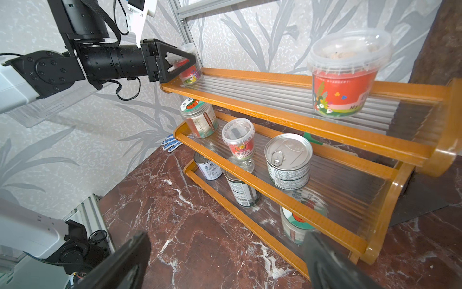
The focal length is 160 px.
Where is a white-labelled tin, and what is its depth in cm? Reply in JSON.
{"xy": [210, 170], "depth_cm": 50.3}
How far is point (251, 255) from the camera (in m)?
0.379
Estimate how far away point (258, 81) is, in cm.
30.6
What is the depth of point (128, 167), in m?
0.777
